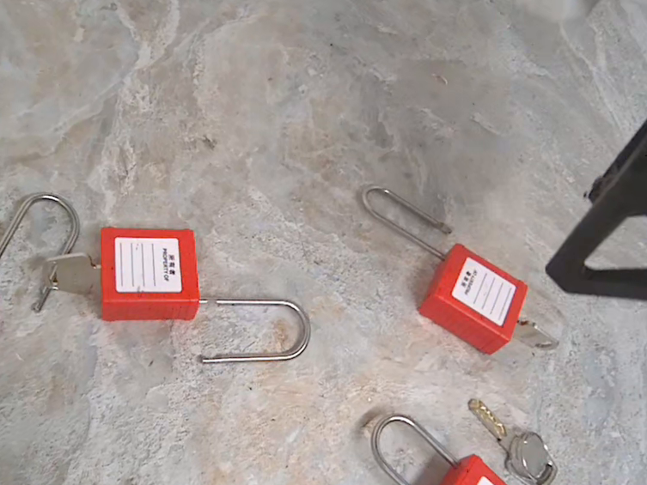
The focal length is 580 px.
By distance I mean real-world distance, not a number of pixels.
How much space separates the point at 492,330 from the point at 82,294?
0.694ft

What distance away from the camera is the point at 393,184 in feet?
1.210

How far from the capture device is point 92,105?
0.326 m

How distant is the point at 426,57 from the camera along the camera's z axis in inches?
17.19

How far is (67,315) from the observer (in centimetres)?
26.2

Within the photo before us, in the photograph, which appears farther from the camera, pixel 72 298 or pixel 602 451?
pixel 602 451

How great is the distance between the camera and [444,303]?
31.5cm

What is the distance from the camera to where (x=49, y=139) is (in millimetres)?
306

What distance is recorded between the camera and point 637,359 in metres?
0.364

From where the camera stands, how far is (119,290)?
255mm

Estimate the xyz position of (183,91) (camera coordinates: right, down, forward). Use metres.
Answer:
(-0.087, -0.083, 0.352)

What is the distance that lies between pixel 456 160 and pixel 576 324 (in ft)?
0.392

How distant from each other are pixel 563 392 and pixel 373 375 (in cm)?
11.4

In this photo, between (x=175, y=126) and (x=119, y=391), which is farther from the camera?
(x=175, y=126)

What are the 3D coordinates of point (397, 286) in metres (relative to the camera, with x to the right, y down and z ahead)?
(0.039, 0.026, 0.332)

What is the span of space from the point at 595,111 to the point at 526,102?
0.058 m

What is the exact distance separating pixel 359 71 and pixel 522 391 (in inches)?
8.55

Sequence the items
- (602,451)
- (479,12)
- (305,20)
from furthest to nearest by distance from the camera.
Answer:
(479,12)
(305,20)
(602,451)

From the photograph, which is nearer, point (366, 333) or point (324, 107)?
point (366, 333)

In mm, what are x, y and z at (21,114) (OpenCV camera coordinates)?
(-167, -65, 308)

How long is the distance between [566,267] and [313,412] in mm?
127

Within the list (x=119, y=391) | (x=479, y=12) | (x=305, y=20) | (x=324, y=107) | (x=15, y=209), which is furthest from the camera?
(x=479, y=12)

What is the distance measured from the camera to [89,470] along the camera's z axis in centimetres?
23.1
